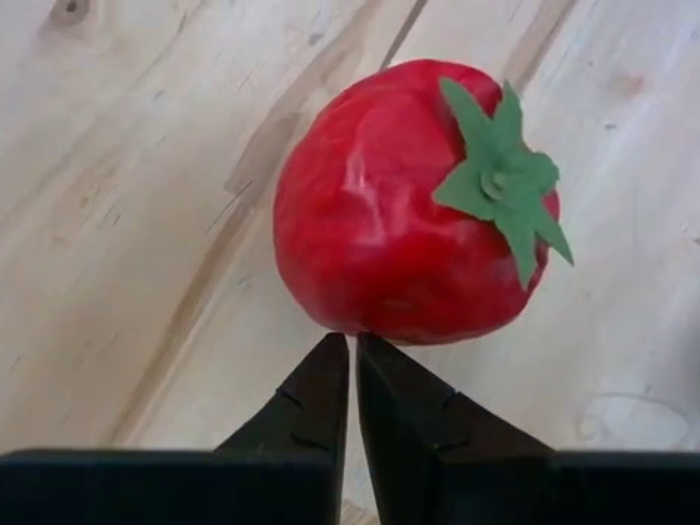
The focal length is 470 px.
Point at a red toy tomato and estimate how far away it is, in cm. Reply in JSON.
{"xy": [401, 269], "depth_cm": 9.0}
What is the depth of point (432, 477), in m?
0.06
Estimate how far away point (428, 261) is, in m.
0.09
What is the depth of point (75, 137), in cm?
13.1
